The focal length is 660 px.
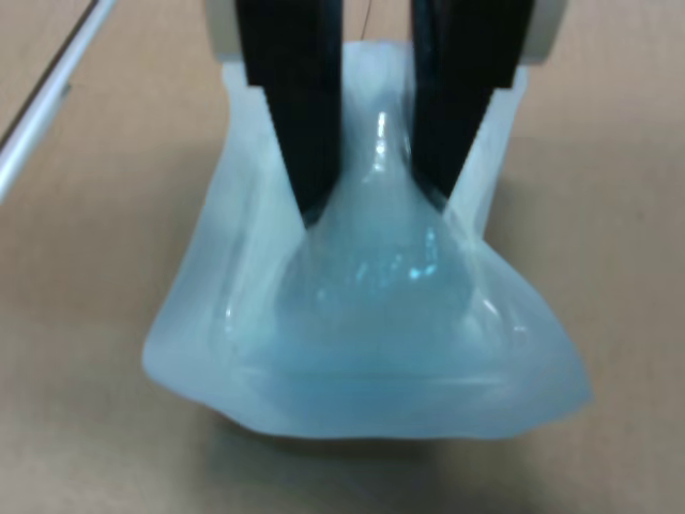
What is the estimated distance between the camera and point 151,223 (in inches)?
5.90

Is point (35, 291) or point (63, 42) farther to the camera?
point (63, 42)

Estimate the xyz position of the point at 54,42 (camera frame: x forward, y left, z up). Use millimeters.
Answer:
(188, 82, 60)

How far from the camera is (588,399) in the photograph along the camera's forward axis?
0.413ft

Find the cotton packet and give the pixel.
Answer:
(363, 311)

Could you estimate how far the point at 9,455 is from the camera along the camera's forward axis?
0.388ft

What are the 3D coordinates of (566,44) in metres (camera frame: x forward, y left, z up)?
(0.194, -0.064, 0.062)

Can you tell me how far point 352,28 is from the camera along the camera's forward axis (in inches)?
7.71

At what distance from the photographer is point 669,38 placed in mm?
200

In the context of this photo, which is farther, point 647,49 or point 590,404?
point 647,49

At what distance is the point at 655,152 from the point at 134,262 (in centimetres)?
13.0

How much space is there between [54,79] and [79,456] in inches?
4.20

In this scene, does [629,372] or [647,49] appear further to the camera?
[647,49]

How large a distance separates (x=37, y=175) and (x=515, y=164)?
11.5cm

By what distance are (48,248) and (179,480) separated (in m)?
0.061

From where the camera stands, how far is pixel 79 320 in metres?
0.135

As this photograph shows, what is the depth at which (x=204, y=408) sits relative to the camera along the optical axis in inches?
4.76

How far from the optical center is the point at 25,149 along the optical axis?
16.2 centimetres
